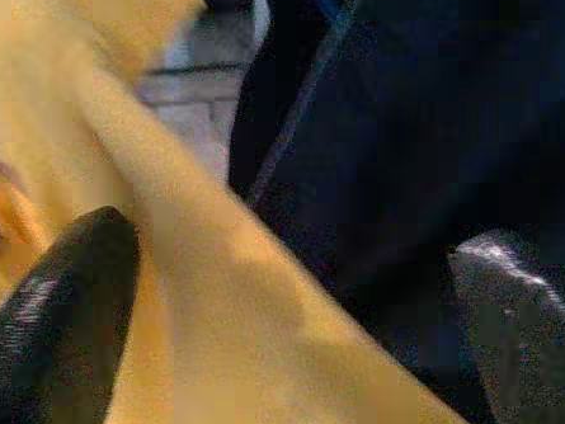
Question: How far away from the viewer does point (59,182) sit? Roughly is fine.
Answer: 4 in

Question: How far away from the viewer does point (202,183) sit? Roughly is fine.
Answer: 4 in

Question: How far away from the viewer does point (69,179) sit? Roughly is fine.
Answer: 4 in

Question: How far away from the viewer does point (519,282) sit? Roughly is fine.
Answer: 3 in

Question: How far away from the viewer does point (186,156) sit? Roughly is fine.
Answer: 4 in

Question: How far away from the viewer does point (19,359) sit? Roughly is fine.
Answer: 2 in

